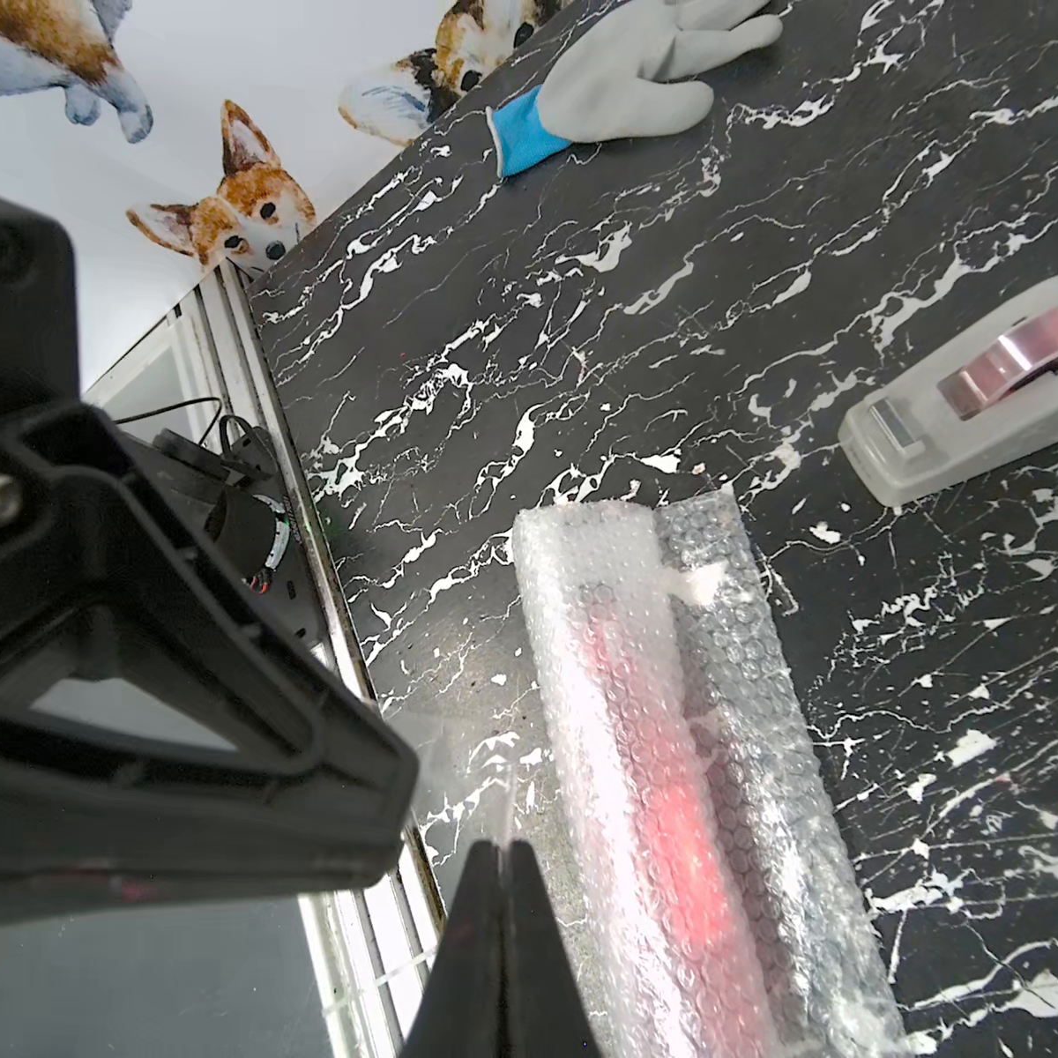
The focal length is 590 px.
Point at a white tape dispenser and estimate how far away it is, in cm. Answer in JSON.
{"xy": [1039, 372], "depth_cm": 26.4}
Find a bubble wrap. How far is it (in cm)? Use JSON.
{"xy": [727, 912], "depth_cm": 26.6}
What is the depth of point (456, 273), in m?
0.489
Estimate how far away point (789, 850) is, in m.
0.290
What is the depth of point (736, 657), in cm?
32.6
